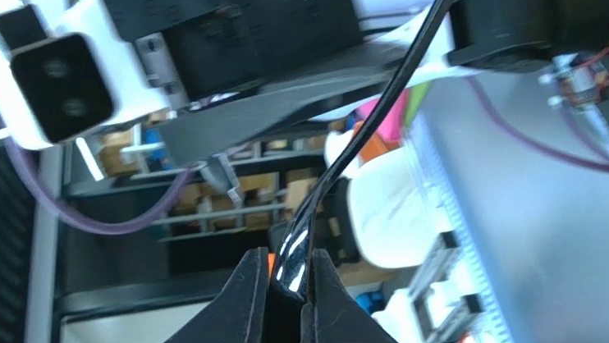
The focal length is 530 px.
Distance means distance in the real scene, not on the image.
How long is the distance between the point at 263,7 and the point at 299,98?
0.046 m

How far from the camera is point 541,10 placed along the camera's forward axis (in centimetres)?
42.5

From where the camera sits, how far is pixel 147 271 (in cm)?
439.4

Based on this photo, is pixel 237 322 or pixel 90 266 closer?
pixel 237 322

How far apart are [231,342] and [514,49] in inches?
16.09

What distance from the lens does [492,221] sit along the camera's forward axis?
0.757 meters

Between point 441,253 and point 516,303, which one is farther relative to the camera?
point 441,253

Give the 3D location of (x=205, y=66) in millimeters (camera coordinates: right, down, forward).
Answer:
(-43, -45, 226)

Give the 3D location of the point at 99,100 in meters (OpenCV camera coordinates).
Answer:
(-0.092, -0.032, 0.233)

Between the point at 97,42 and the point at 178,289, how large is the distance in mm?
4248

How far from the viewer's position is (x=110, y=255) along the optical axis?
4.390 m

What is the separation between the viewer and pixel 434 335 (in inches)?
39.07

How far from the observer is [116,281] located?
4.366m

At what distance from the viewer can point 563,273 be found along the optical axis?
604 millimetres

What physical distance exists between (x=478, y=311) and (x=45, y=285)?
164.75 inches

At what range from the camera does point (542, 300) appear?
65.0 cm

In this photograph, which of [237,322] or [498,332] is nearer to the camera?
[237,322]

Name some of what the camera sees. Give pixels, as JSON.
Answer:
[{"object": "black spoon", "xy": [382, 101]}]
